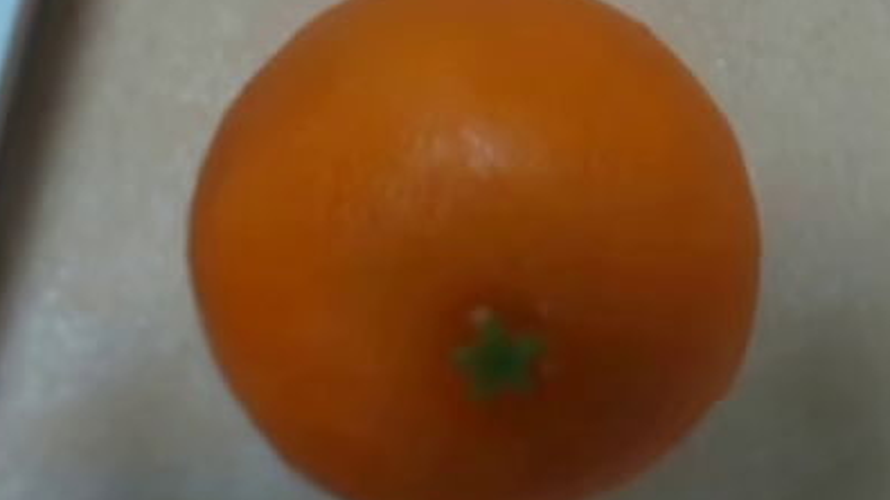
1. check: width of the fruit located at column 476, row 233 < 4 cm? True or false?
False
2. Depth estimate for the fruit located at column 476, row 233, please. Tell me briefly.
The depth is 14.5 cm.
